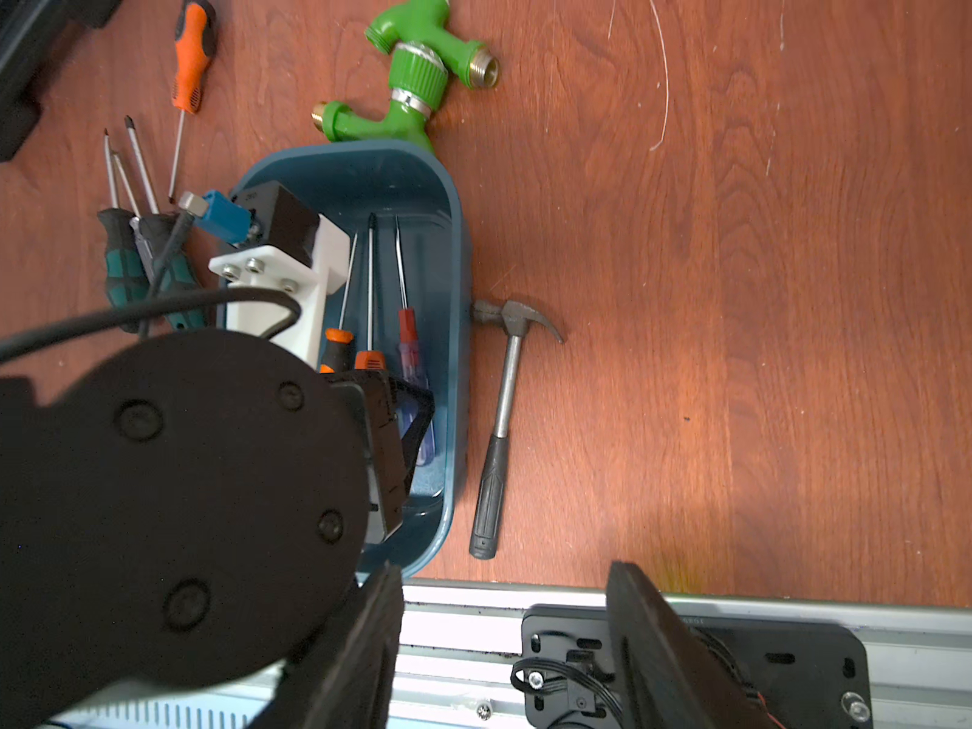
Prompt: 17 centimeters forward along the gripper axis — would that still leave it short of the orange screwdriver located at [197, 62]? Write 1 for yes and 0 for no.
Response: 1

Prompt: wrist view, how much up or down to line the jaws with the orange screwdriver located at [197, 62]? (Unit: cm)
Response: up: 14.3 centimeters

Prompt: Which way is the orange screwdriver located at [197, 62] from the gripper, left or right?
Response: left

